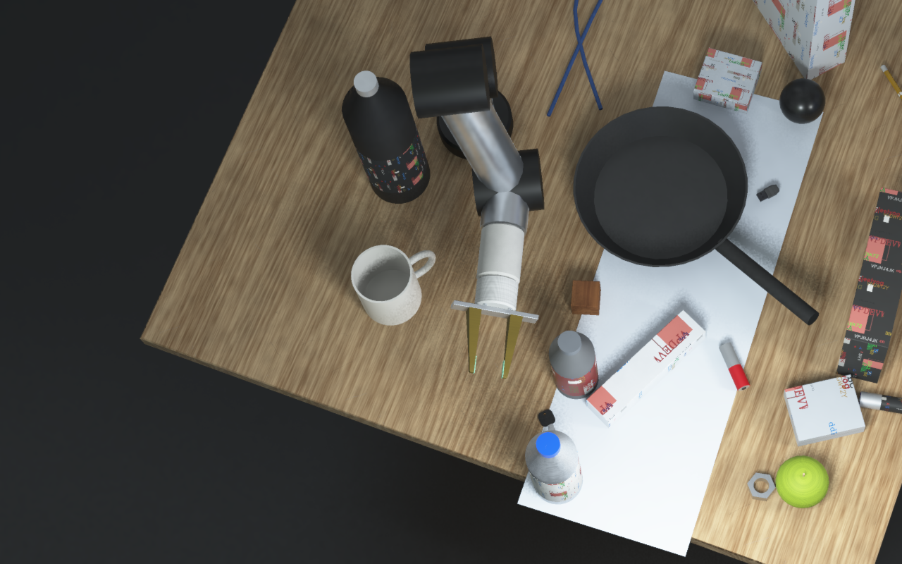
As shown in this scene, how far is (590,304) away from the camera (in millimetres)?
2609

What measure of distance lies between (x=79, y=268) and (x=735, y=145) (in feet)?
5.120

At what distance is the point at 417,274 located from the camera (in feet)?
8.742

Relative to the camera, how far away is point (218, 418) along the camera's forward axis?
141.54 inches

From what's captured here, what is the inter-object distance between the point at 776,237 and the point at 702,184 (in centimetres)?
12.7

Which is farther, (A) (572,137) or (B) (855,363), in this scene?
(A) (572,137)

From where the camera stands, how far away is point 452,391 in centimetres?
263.0

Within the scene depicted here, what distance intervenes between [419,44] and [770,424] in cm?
76.0

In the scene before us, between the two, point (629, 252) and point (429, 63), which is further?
point (629, 252)

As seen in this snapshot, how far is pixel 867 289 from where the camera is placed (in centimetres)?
244.4

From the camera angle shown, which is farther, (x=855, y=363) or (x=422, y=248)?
(x=422, y=248)

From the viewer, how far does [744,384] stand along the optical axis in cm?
256.5

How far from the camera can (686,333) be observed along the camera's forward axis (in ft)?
8.465

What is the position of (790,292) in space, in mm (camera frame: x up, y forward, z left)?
(-14, 2552, -451)

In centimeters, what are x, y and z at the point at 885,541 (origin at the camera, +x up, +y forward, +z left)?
(-45.5, 337.2, -76.4)

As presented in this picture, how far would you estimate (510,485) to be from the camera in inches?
137.22

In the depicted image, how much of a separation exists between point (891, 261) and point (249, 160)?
93.0 cm
